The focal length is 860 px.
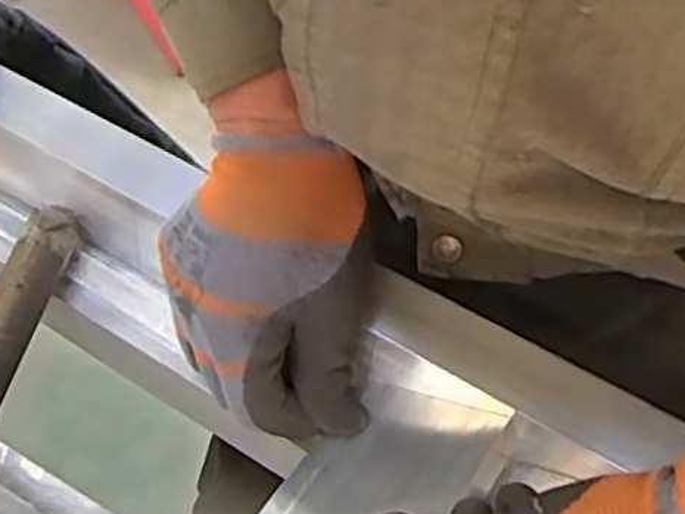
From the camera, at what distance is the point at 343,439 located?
1.328ft

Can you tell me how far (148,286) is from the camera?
1.602 feet

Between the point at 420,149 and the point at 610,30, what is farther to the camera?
the point at 420,149

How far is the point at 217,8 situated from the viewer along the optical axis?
1.221 feet

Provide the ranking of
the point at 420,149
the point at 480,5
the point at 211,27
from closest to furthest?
the point at 480,5 < the point at 420,149 < the point at 211,27

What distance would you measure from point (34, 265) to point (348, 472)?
203 millimetres

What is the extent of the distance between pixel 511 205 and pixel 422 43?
3.05 inches

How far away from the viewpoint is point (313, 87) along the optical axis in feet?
0.853

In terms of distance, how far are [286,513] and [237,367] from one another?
2.72 inches

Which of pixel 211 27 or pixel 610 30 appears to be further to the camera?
pixel 211 27

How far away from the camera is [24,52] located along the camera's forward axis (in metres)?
0.603

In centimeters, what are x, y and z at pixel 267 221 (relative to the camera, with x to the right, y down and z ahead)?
(-3.3, -1.5, 36.9)

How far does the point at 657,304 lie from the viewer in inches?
19.47

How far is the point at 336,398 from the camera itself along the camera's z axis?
399 millimetres

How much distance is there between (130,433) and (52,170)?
842mm

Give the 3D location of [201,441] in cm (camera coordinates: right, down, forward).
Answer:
(-21.9, 28.5, 129.7)

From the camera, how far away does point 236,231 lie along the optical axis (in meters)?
0.373

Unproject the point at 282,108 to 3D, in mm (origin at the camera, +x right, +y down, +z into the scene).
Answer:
(-27, -63, 373)

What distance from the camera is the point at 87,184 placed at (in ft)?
1.656

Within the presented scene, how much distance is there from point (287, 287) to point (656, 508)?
0.171 meters

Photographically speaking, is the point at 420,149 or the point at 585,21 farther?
the point at 420,149

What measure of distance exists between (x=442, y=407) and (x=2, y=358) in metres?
0.217

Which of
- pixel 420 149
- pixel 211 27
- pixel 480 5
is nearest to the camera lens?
pixel 480 5
